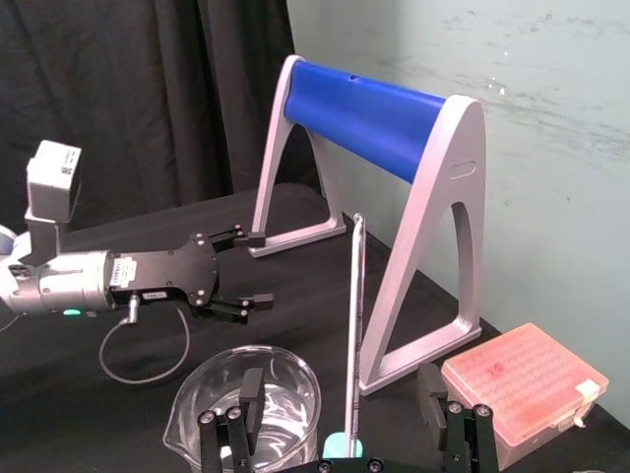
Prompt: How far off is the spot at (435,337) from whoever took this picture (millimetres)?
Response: 430 mm.

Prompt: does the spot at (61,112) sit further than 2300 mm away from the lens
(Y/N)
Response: N.

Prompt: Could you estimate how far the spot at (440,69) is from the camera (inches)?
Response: 29.9 in.

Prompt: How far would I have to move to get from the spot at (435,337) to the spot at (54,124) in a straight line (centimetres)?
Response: 116.2 cm.

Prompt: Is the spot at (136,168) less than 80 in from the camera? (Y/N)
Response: Y.

